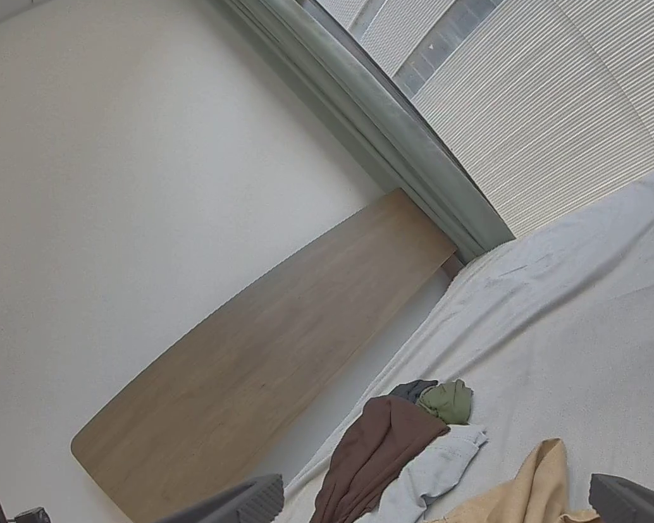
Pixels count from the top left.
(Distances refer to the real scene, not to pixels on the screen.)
<question>Quick check: how far is the spot at 419,388 from the spot at 292,284? Roughly is fine.</question>
<answer>approximately 62cm</answer>
<question>The spot at 322,446 and the spot at 443,21: which is further from the camera?</question>
<answer>the spot at 443,21</answer>
<question>Give me the depth of the spot at 292,284. Roughly is fine.</question>
<answer>approximately 110cm</answer>
<question>Tell me the distance from the viewpoint to the spot at 622,52. Roughly is fine.</question>
<answer>approximately 68cm</answer>
<question>How much is the distance from the spot at 486,215 to the spot at 322,446? Roughly is fine.</question>
<answer>approximately 104cm</answer>
<question>Estimate the distance from the camera to the spot at 491,138. Roughly is fine.</question>
<answer>approximately 116cm</answer>
<question>Compute the depth of the spot at 486,215 in camera coordinates. Roughly is fine.</question>
<answer>approximately 123cm</answer>
